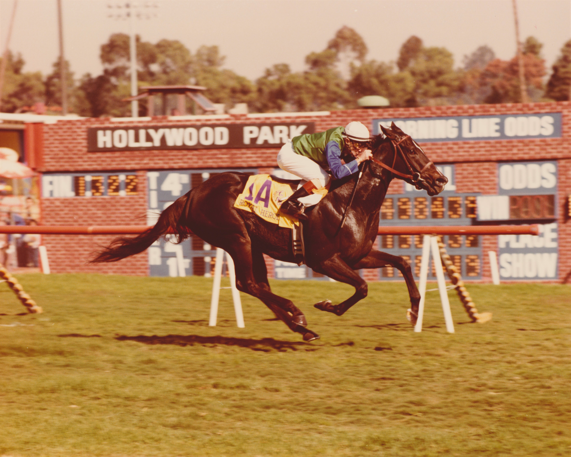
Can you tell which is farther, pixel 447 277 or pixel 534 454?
pixel 447 277

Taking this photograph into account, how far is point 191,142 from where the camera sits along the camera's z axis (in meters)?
18.2

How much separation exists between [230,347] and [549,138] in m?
11.0

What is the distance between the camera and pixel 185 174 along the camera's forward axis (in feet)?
59.6

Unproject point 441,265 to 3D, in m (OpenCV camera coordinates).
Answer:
(1.89, 0.45, 9.47)

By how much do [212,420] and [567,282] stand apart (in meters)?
13.2

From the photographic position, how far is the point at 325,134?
796 cm

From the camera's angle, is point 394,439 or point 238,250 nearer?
point 394,439

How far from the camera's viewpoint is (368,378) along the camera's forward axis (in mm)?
7062

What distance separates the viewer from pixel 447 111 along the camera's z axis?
17.3m

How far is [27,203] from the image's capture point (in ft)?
68.8

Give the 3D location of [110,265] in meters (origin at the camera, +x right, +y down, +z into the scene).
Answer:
(-4.15, 0.87, 18.42)

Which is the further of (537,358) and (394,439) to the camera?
(537,358)

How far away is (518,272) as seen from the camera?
17141mm

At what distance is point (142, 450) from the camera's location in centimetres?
515

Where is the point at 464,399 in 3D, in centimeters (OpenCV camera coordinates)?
(146, 139, 633)

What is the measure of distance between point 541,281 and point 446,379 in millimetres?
10854

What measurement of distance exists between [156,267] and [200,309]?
22.2 feet

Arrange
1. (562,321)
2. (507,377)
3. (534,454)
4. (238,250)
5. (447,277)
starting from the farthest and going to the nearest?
(447,277) > (562,321) > (238,250) > (507,377) > (534,454)

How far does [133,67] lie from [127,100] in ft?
71.0

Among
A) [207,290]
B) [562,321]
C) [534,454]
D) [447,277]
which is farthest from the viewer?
[447,277]

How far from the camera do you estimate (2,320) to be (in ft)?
33.6

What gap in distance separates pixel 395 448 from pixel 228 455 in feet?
3.64
